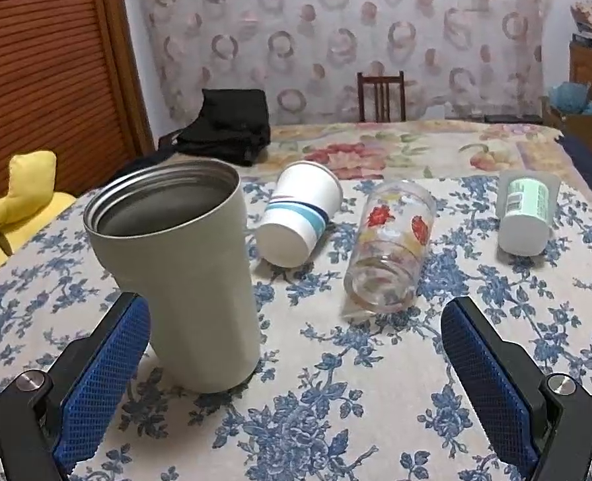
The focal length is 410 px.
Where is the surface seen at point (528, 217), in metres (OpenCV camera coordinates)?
(0.194, -0.014, 0.299)

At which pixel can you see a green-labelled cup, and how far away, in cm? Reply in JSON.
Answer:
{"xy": [524, 221], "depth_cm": 30.3}

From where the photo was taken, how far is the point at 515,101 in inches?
72.89

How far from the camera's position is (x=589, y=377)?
20.8 centimetres

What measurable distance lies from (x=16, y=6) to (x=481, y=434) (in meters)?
1.258

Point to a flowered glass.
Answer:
[388,244]

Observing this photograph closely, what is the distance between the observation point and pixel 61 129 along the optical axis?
103.1 cm

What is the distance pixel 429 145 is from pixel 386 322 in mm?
1086

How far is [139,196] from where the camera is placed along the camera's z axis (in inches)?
9.47

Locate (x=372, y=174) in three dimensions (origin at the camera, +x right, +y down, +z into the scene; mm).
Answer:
(215, -183, 1124)

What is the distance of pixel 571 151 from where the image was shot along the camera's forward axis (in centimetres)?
105.5

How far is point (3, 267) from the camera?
405 mm

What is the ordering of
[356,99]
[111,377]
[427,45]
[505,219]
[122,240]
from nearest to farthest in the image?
[111,377]
[122,240]
[505,219]
[427,45]
[356,99]

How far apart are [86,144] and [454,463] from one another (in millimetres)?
1286

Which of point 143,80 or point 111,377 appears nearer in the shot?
point 111,377

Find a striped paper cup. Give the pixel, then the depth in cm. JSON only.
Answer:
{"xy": [299, 221], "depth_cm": 34.1}

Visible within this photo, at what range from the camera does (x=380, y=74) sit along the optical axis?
1.971m

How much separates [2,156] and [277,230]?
2.932ft

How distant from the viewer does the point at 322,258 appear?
37.1 cm

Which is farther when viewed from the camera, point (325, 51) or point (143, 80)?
point (143, 80)
